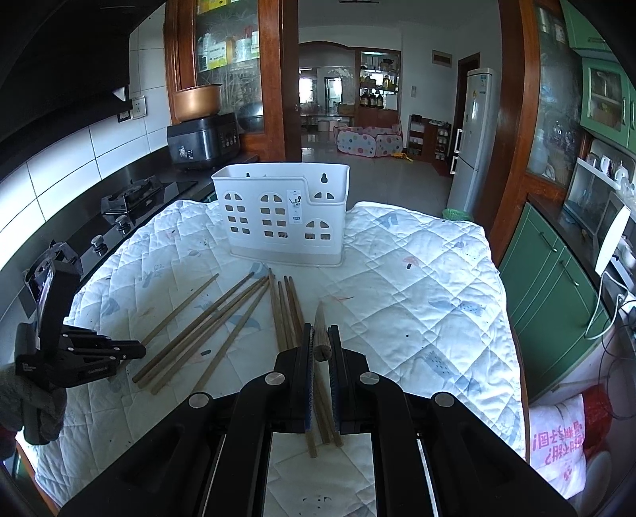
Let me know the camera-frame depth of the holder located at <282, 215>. 0.329 m.
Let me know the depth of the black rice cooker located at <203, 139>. 0.799 m.
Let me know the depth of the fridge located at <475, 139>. 1.382 m.
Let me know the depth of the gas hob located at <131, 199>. 0.653 m.
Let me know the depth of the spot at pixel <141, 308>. 0.310 m.
